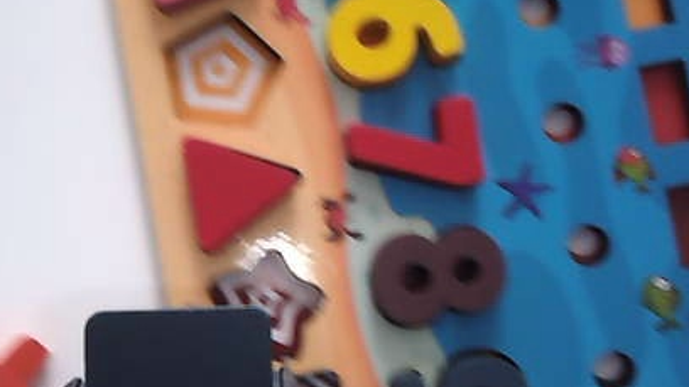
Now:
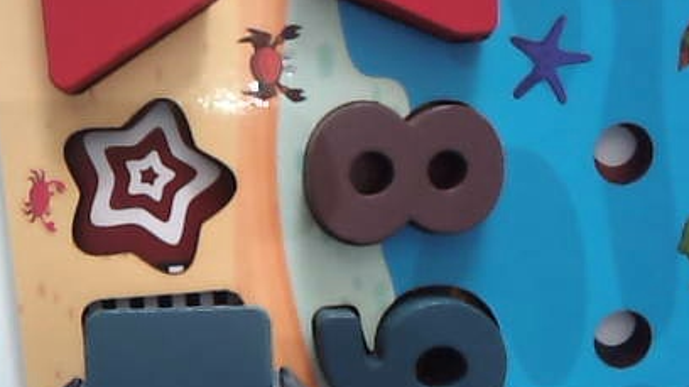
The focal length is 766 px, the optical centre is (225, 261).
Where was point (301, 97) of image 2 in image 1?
[362, 237]
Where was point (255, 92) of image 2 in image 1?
[331, 237]
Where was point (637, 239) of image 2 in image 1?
[609, 301]
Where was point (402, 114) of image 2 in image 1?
[430, 238]
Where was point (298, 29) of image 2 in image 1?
[354, 196]
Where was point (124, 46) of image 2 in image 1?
[245, 221]
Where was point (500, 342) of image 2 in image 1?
[525, 383]
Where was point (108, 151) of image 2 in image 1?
[236, 286]
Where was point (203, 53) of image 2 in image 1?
[293, 217]
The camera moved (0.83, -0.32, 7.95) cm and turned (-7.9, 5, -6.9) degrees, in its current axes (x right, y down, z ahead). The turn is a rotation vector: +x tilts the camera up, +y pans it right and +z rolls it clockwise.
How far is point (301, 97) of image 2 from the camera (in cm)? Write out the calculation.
Same point in image 1: (362, 237)
Lens distortion: small
Without the rotation = (362, 237) rotated by (7.9, -5, 6.9) degrees = (303, 144)
Disparity in y = 144 - 97 = 47 px
Pixels from centre = 144 - 261 = -117 px
Depth = (focal length · move down - pixels from centre · move ahead) / disparity = (766 · (-0.32) - (-117) · 7.95) / 47 = (-245.12 - (-930.15)) / 47 = 685.03 / 47 = 14.6 cm
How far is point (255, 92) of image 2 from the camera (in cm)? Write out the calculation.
Same point in image 1: (331, 237)
Lens distortion: small
Without the rotation = (331, 237) rotated by (7.9, -5, 6.9) degrees = (273, 140)
Disparity in y = 140 - 92 = 48 px
Pixels from centre = 140 - 261 = -121 px
Depth = (focal length · move down - pixels from centre · move ahead) / disparity = (766 · (-0.32) - (-121) · 7.95) / 48 = (-245.12 - (-961.95)) / 48 = 716.83 / 48 = 14.9 cm
